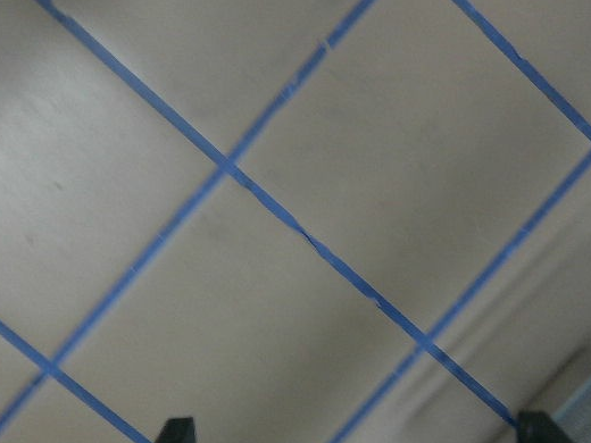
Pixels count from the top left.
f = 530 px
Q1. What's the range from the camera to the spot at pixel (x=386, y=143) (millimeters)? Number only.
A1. 456

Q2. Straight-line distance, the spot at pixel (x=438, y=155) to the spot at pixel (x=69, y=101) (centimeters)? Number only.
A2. 31.8

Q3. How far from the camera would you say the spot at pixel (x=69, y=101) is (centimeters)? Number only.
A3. 45.2

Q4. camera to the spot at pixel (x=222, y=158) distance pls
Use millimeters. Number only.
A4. 457

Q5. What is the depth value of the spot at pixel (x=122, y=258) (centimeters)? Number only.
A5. 46.4

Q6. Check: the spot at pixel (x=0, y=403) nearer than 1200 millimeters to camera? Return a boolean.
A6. True

